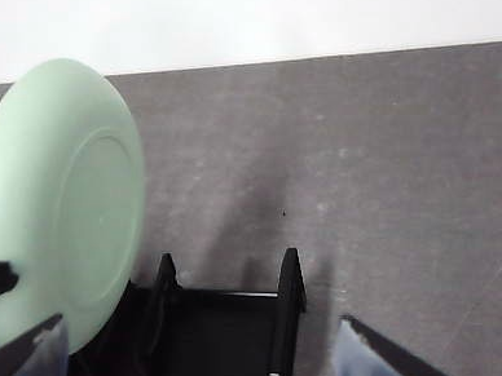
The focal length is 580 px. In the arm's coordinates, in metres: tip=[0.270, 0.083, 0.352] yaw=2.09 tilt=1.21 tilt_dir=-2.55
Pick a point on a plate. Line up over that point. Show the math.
Plate: pixel (53, 208)
Where the gripper would land: below the image
Error right in the image ≈ -0.108 m
Error up in the image ≈ 0.174 m
Image right, in the arm's axes = (cos(yaw), sin(yaw)) = (cos(2.09), sin(2.09)) = (-0.496, 0.868)
Image up, in the arm's axes = (-sin(yaw), cos(yaw)) = (-0.868, -0.496)
Move = error right · image right + error up · image up = -0.108 · (-0.496, 0.868) + 0.174 · (-0.868, -0.496) = (-0.097, -0.180) m
Goal = tip + move = (0.270, 0.083) + (-0.097, -0.180) = (0.173, -0.097) m
Distance to move = √((-0.097)² + (-0.180)²) = 0.204 m
Lined up to begin with (within 0.02 m)? 0.204 ≥ 0.02, so no
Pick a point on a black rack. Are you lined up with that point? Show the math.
Black rack: pixel (202, 350)
Where the gripper would land: below the image
Error right in the image ≈ -0.059 m
Error up in the image ≈ 0.221 m
Image right, in the arm's axes = (cos(yaw), sin(yaw)) = (cos(2.09), sin(2.09)) = (-0.496, 0.868)
Image up, in the arm's axes = (-sin(yaw), cos(yaw)) = (-0.868, -0.496)
Move = error right · image right + error up · image up = -0.059 · (-0.496, 0.868) + 0.221 · (-0.868, -0.496) = (-0.163, -0.161) m
Goal = tip + move = (0.270, 0.083) + (-0.163, -0.161) = (0.107, -0.078) m
Distance to move = √((-0.163)² + (-0.161)²) = 0.229 m
Lined up (within 0.02 m)? 0.229 ≥ 0.02, so no
